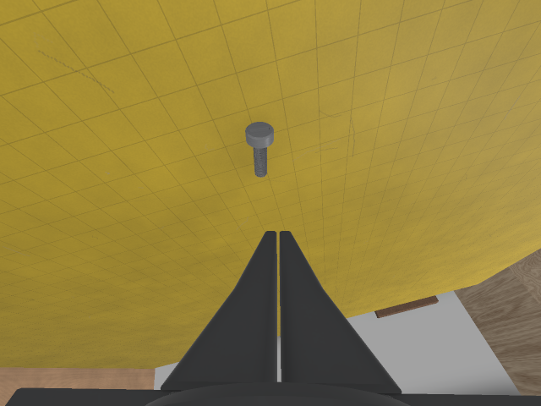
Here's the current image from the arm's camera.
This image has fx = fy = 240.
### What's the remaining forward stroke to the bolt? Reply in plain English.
Close to 4.9 centimeters.

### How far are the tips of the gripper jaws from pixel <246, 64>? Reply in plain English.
Distance is 8.0 centimeters.

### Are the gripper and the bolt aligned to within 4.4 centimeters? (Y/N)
Y

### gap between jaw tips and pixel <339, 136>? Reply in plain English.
My estimate: 9.0 centimeters.

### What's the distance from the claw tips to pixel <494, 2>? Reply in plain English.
Close to 14.4 centimeters.

